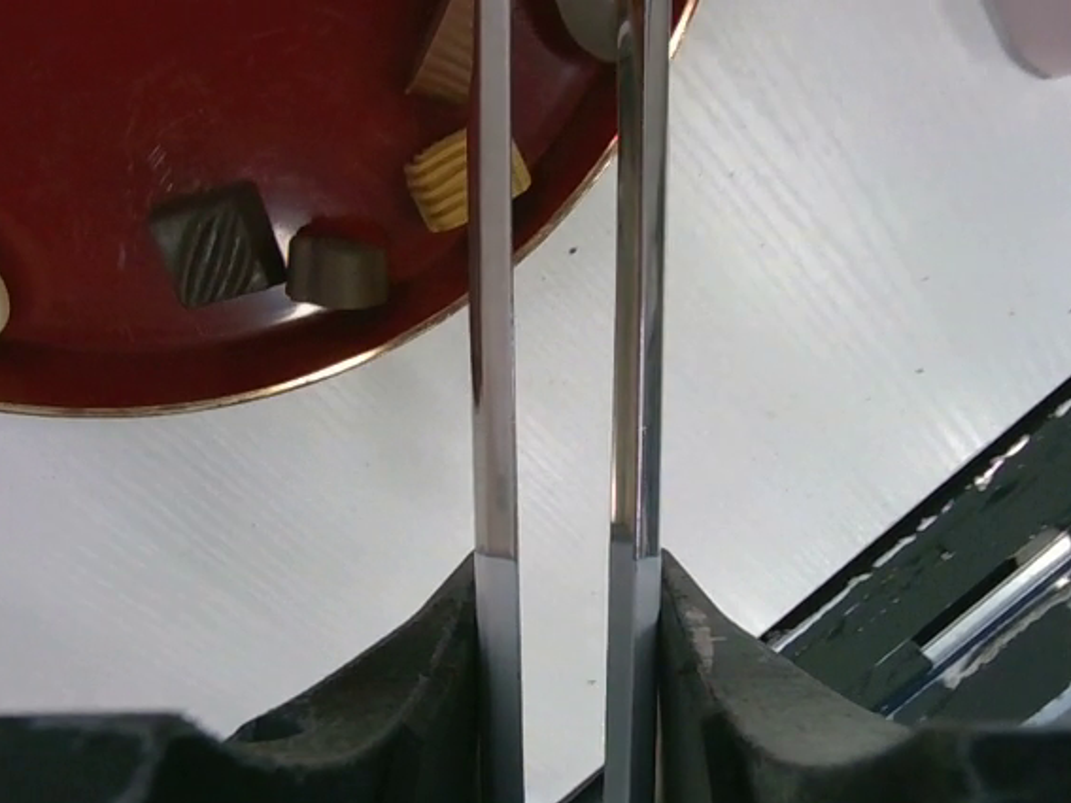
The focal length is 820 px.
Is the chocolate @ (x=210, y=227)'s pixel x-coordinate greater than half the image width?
no
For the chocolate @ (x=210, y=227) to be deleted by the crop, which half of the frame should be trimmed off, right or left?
left
